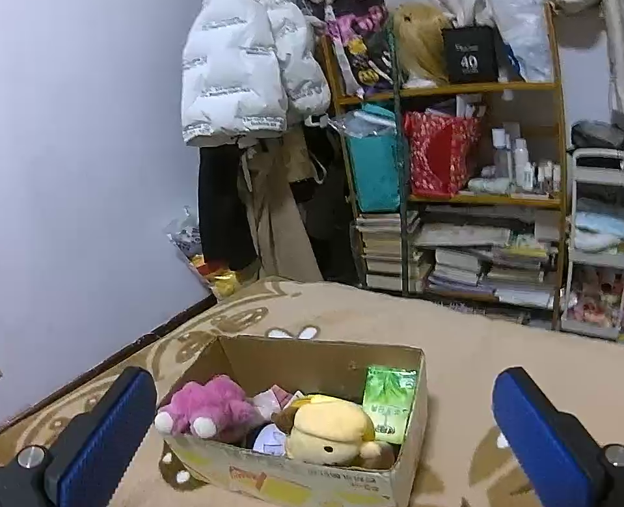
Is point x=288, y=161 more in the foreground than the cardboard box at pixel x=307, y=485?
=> no
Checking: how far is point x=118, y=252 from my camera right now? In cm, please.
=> Somewhere near 131.6 cm.
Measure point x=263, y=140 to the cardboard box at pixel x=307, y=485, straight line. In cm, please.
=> ~112.9 cm
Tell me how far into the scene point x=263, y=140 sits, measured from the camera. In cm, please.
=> It's about 127.1 cm away.
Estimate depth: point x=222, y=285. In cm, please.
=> The depth is 145.1 cm.
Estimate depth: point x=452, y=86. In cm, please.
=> Roughly 100.3 cm.
